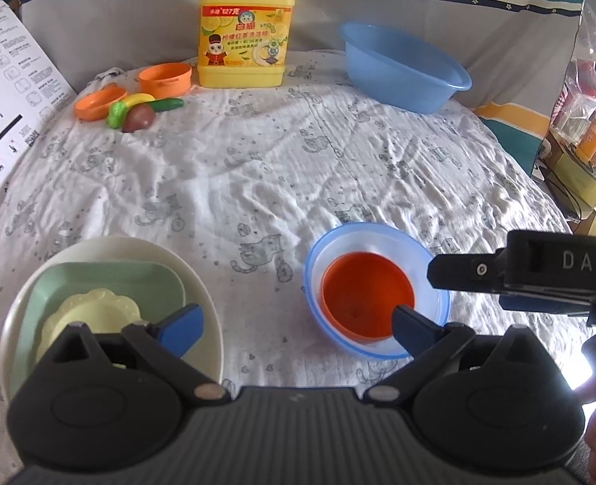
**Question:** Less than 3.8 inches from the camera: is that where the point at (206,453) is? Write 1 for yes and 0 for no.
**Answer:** 1

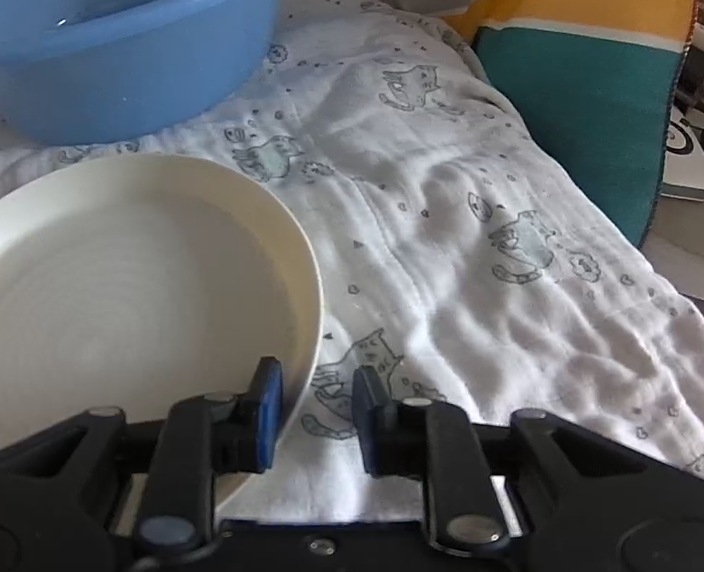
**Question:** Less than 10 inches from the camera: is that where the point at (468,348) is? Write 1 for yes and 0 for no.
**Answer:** 1

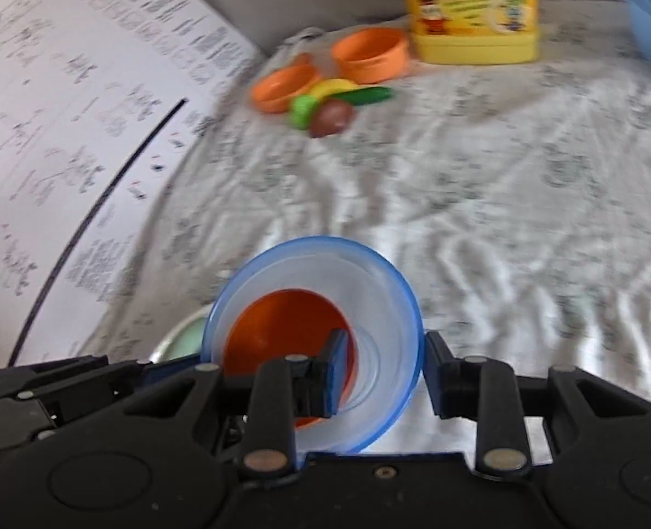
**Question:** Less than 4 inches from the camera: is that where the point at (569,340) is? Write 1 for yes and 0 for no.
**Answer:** 0

